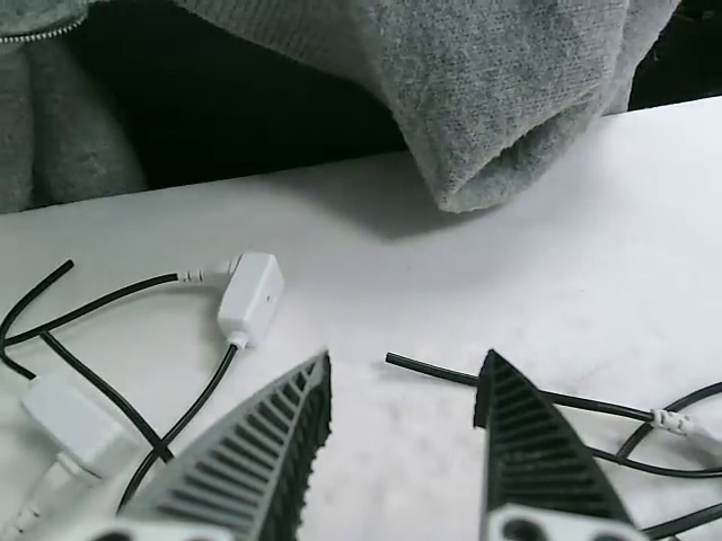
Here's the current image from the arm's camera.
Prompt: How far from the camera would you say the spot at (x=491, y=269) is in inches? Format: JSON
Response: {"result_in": 10.9}

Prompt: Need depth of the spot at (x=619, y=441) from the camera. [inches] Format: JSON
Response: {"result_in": 8.6}

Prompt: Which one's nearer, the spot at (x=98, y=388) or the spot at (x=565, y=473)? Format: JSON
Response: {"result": "spot at (x=565, y=473)"}

